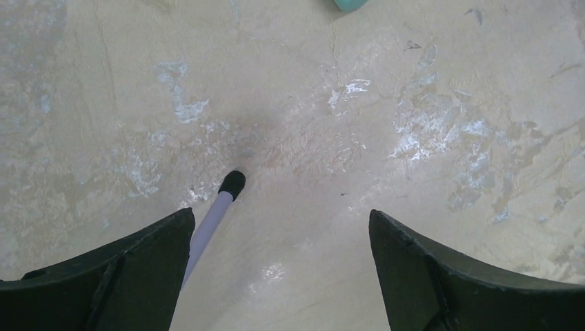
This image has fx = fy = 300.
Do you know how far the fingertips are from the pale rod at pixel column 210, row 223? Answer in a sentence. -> The distance separating the pale rod at pixel column 210, row 223 from the fingertips is 4.3 inches.
